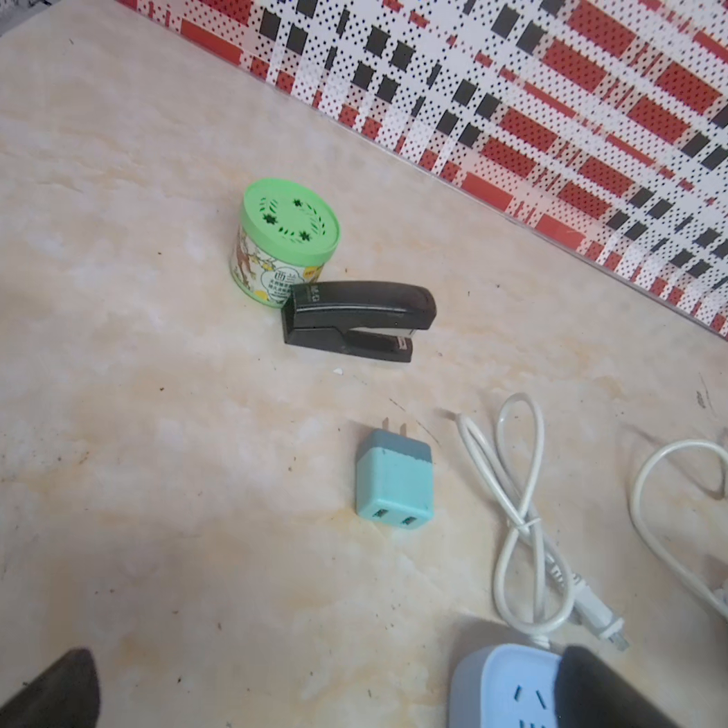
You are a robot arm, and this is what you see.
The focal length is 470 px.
[request] If the black stapler at (355, 309) and the blue power strip at (508, 725) got mixed up and traded places, where would the black stapler at (355, 309) sit relative to the blue power strip at (508, 725) afterward, left or right?
[reply] right
[request] Would pushing the black stapler at (355, 309) to the left, as seen from the camera, move it toward the blue power strip at (508, 725)?
[reply] no
